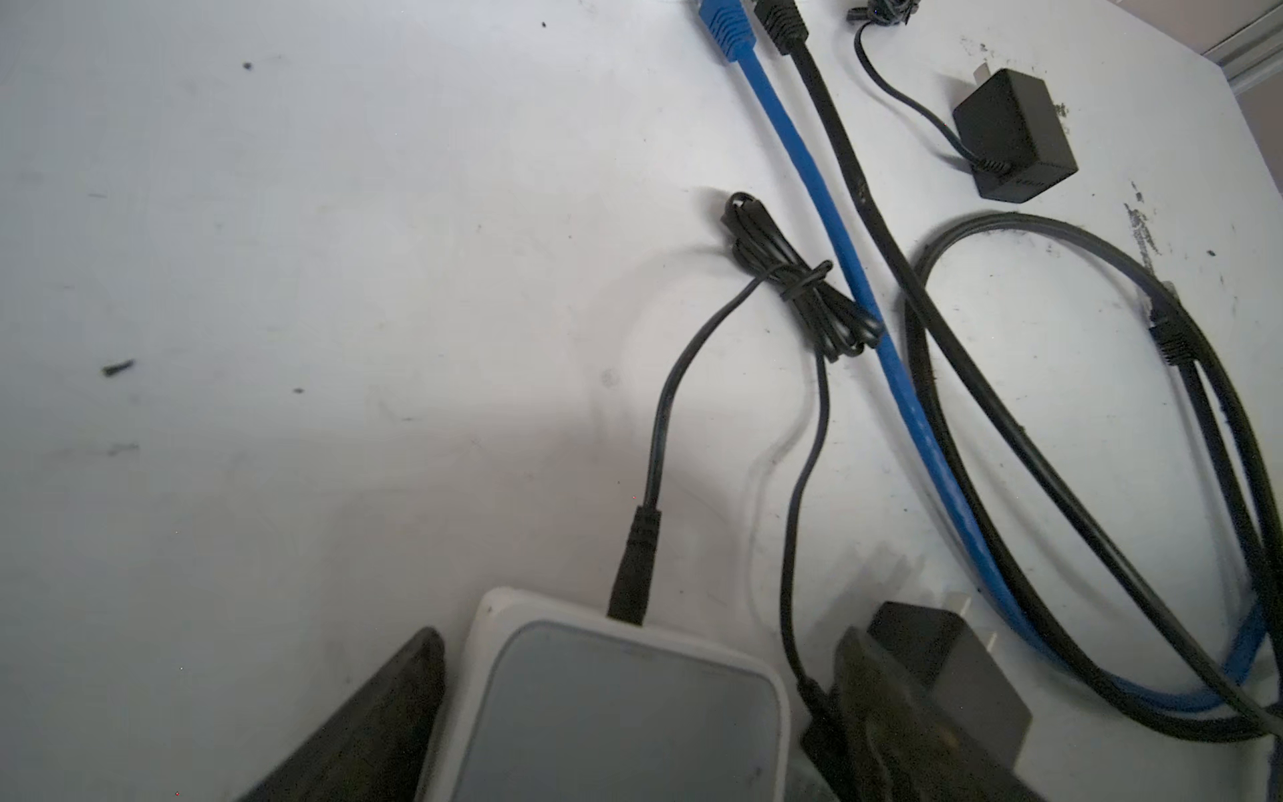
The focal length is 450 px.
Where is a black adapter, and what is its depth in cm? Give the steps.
Location: (1009, 121)
Opposite edges: (990, 77), (1034, 196)
Size in the image = sqrt((1034 - 990)^2 + (196 - 77)^2) = 127 px
Physical size ≈ 5.7 cm
Distance = focal length * physical size / size in the image = 450 * 5.7 / 127 = 20.2 cm
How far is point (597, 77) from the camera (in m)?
0.150
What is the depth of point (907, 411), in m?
0.148
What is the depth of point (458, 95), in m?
0.131
